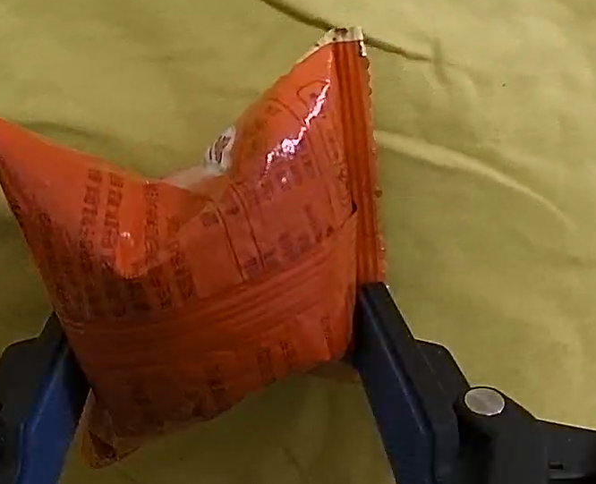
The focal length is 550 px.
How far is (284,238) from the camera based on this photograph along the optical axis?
0.10 metres

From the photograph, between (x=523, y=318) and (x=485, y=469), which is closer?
(x=485, y=469)

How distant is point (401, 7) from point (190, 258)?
0.278 feet

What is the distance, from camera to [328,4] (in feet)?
0.41

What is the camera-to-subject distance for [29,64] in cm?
11.9

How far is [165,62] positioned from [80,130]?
0.03 m

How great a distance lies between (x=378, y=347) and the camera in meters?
0.10

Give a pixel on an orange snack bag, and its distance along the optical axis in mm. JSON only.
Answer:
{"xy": [202, 250], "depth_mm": 87}

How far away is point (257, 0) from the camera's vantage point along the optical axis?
0.12m

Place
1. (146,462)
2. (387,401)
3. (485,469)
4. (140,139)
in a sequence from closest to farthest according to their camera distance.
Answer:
(485,469) → (387,401) → (140,139) → (146,462)

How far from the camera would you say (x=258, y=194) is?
9.1 centimetres

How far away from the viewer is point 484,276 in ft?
0.46

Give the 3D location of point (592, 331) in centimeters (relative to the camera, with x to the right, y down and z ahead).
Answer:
(9.2, 3.1, 15.3)

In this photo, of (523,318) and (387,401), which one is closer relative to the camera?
(387,401)

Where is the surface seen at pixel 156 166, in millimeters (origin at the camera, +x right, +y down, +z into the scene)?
(-34, -18, 127)

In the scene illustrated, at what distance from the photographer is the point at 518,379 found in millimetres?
150
